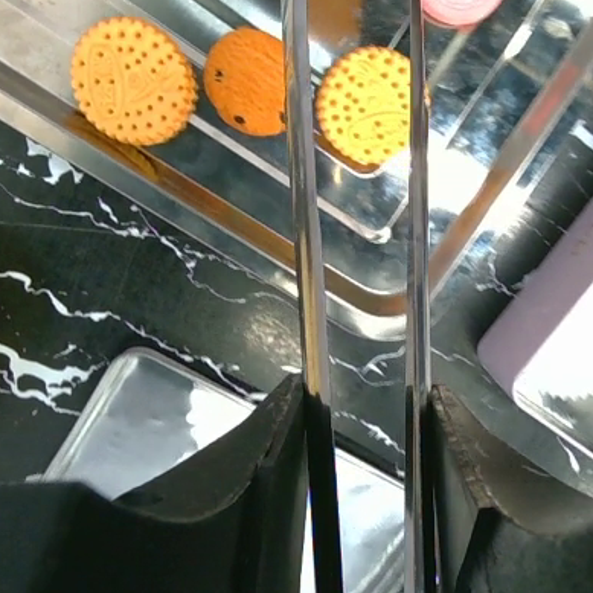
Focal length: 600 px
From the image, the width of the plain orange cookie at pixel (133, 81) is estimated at five centimetres.
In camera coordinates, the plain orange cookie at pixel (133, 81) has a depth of twenty-four centimetres.
